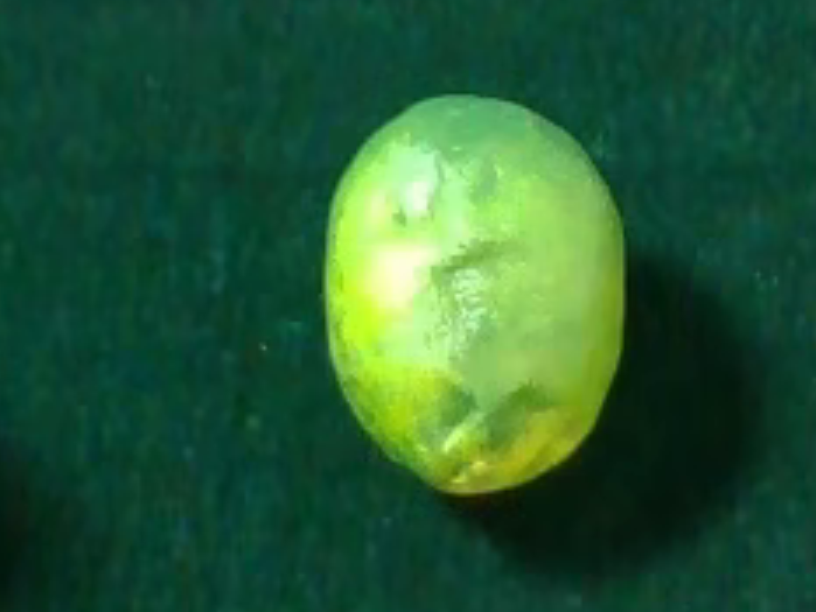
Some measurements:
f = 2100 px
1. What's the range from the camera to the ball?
Roughly 393 mm.
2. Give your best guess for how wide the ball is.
Roughly 58 mm.
